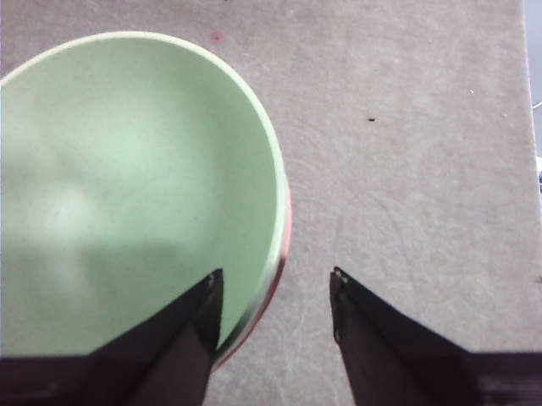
Compare the spot at (x=190, y=357) with the spot at (x=23, y=233): which one is closer to the camera? The spot at (x=190, y=357).
Tell which is farther away: the spot at (x=132, y=133) or the spot at (x=361, y=235). The spot at (x=361, y=235).
How much farther from the viewer is the spot at (x=322, y=185) than the spot at (x=60, y=238)? Approx. 8.2 cm.
How far away from the viewer does the spot at (x=117, y=196) sit? Approx. 21.0 cm.
Report the point-to-point distance between the spot at (x=23, y=233) and the spot at (x=190, y=357). Approx. 14.2 cm.
What's the distance between the spot at (x=117, y=196) and the spot at (x=132, y=133)? Approx. 3.6 cm.
